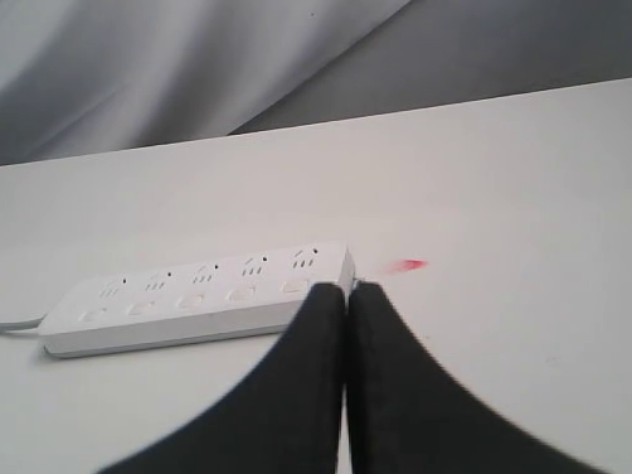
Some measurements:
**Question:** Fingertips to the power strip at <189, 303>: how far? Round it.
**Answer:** 0.35 meters.

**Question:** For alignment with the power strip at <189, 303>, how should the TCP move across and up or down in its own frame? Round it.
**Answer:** Left: 0.11 meters, then down: 0.16 meters.

